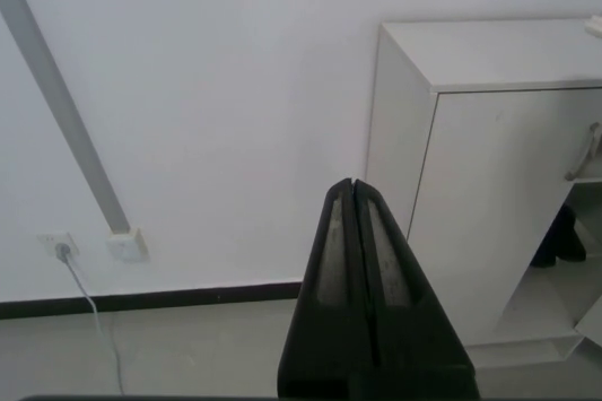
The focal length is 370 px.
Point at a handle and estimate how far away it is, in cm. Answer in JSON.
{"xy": [596, 128], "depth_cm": 49.4}
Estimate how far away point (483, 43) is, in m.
0.545
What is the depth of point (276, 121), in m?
0.769
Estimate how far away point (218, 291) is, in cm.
109.1
